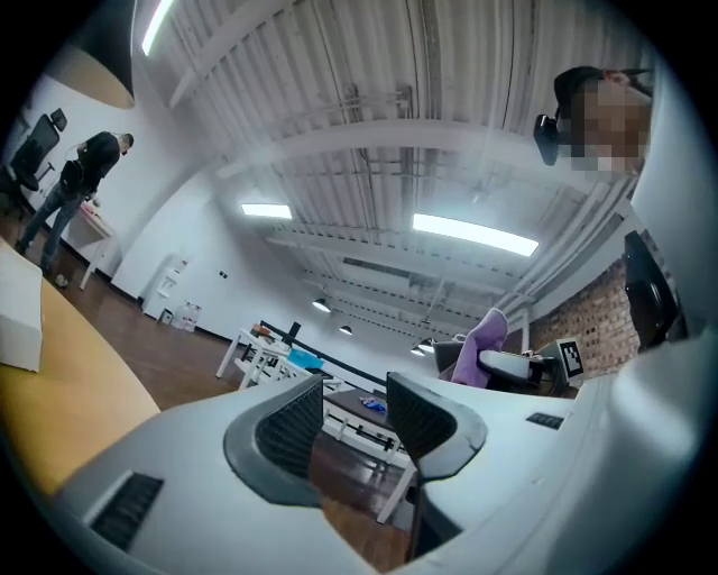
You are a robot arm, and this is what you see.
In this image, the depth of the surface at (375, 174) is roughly 1.79 meters.
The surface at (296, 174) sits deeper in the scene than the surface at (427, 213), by 0.79 meters.
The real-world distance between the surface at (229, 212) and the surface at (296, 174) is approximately 1.83 meters.
